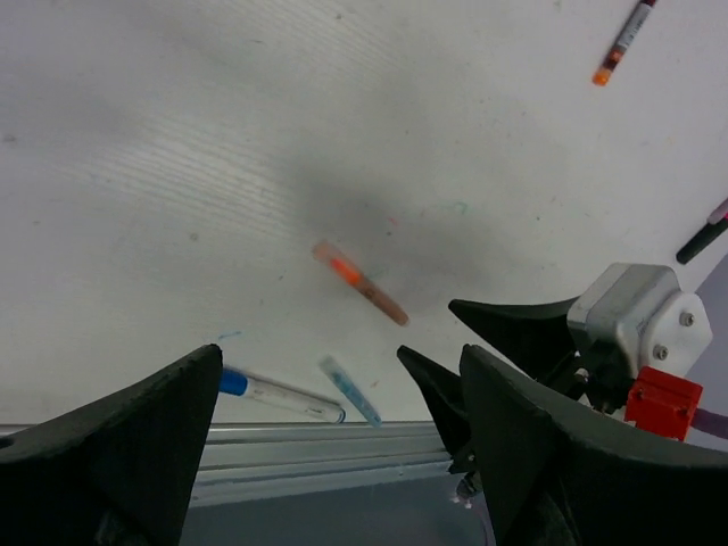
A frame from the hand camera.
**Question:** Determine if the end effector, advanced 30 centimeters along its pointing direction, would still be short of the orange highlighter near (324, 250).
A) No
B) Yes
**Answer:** A)

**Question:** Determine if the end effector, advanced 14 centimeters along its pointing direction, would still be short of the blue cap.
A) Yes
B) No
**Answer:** B)

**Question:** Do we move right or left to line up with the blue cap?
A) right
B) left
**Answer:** B)

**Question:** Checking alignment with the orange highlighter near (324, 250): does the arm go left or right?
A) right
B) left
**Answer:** B)

